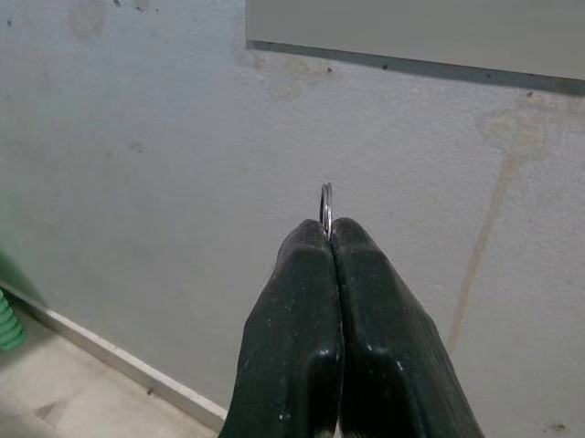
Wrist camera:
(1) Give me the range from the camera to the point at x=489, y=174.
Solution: The z-distance from the camera to the point at x=489, y=174 is 322 mm.
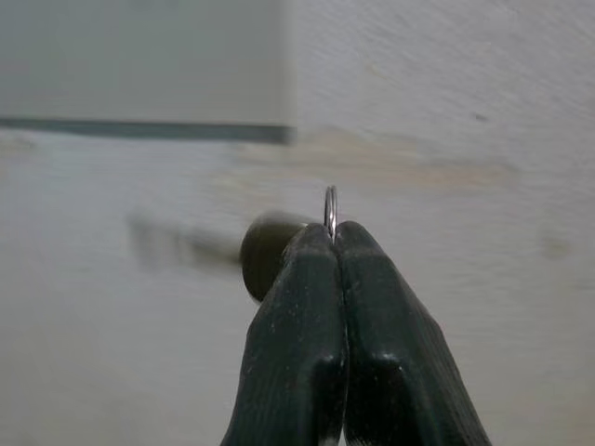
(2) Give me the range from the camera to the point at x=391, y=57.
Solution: The z-distance from the camera to the point at x=391, y=57 is 191 mm.
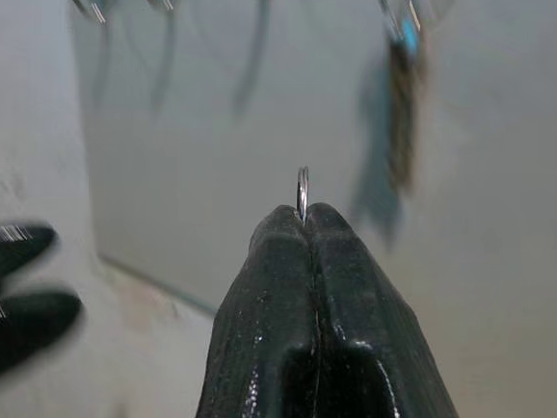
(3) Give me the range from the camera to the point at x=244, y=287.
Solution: The z-distance from the camera to the point at x=244, y=287 is 66 mm.
